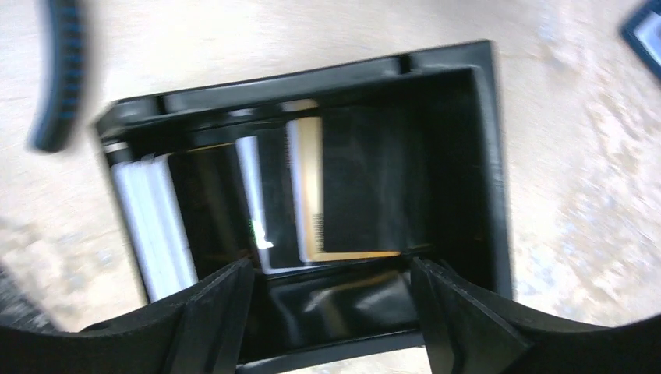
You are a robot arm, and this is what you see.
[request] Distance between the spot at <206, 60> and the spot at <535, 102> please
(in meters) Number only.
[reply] 0.200
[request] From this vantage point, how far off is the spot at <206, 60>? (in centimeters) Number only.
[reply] 19.2
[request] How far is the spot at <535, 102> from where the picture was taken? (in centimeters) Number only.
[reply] 20.9
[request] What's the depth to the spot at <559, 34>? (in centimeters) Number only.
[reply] 20.3
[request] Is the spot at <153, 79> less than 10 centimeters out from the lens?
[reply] No.
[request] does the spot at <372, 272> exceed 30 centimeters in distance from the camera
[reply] No.
